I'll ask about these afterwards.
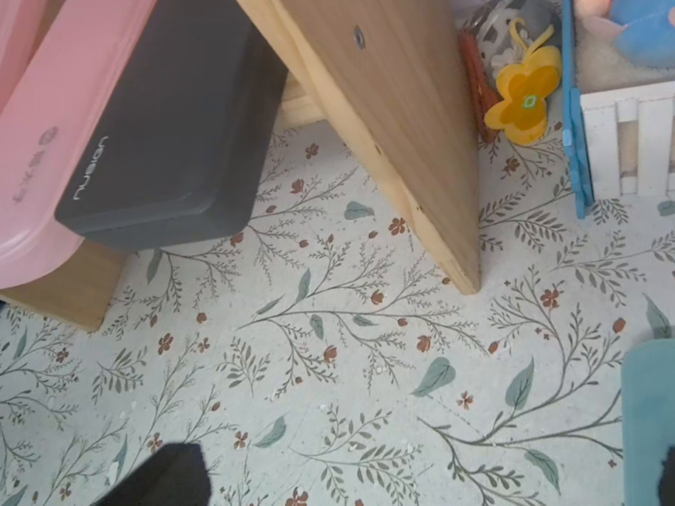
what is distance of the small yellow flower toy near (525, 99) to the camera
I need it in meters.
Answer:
about 0.365 m
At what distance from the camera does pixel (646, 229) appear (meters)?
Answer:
about 0.314 m
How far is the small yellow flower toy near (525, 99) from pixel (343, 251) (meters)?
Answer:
about 0.196 m
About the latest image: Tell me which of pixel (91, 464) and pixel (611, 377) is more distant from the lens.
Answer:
pixel (91, 464)
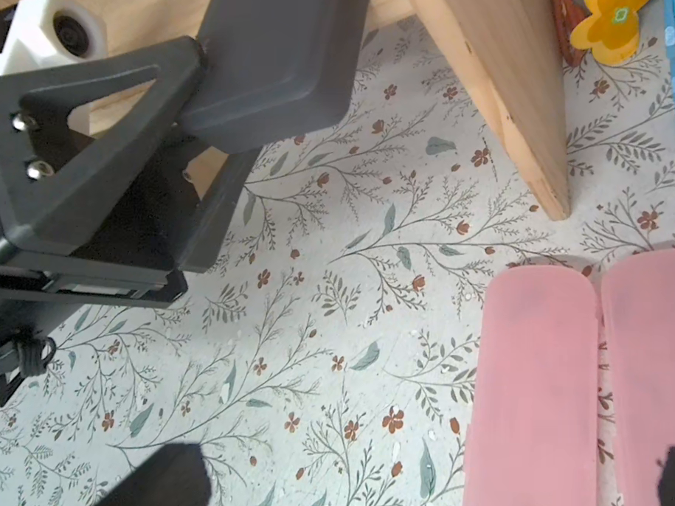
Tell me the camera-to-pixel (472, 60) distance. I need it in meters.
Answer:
about 0.211 m
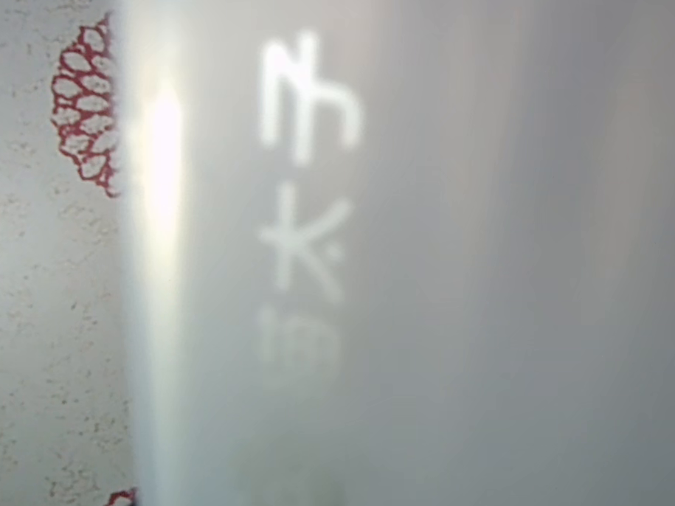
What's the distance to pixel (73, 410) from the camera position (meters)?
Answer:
about 0.513 m
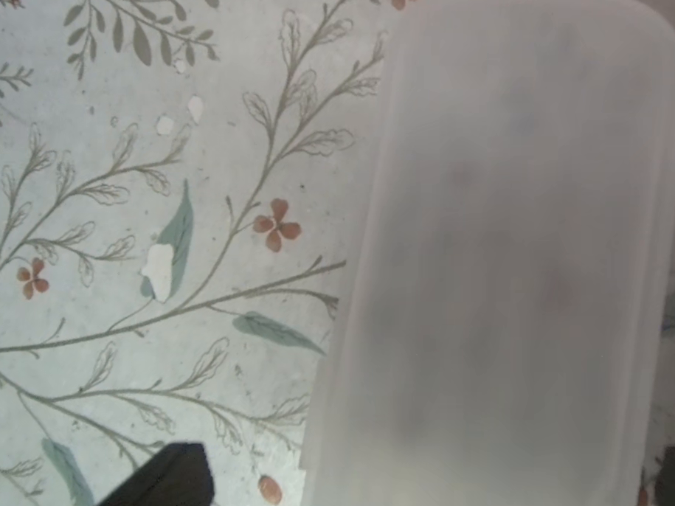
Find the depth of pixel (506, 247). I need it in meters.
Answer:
about 0.128 m
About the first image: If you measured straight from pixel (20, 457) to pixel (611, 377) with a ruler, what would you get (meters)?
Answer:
about 0.509 m
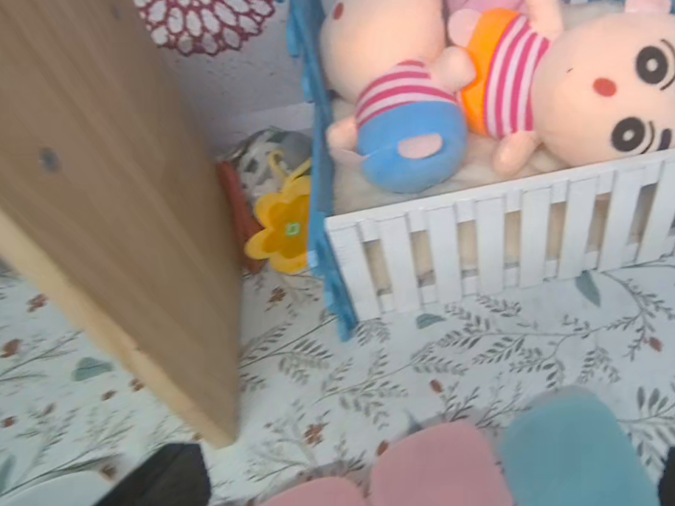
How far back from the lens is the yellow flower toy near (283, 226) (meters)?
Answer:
about 0.412 m
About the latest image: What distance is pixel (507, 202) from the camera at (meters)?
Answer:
about 0.305 m
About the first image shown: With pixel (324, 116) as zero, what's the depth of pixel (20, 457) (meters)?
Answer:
about 0.311 m
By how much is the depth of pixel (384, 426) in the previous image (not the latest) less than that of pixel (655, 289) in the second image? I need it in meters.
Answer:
0.133 m
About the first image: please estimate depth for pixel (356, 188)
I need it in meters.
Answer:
about 0.466 m
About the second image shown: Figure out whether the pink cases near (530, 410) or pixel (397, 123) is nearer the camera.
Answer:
the pink cases near (530, 410)
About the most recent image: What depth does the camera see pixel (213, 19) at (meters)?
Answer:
about 0.505 m
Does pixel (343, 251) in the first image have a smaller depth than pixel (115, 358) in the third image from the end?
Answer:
yes
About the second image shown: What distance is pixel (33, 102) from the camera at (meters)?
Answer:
about 0.219 m
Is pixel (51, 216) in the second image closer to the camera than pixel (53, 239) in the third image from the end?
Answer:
yes
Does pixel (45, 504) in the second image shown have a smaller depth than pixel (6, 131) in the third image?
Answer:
no
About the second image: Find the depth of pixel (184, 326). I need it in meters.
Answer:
about 0.551 m
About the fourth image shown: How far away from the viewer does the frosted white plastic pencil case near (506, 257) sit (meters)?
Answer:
about 0.129 m
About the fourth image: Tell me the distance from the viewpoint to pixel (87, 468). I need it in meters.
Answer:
about 0.177 m
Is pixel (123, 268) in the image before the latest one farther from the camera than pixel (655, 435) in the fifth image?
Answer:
no
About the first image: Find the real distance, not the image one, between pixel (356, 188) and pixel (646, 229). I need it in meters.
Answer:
about 0.252 m
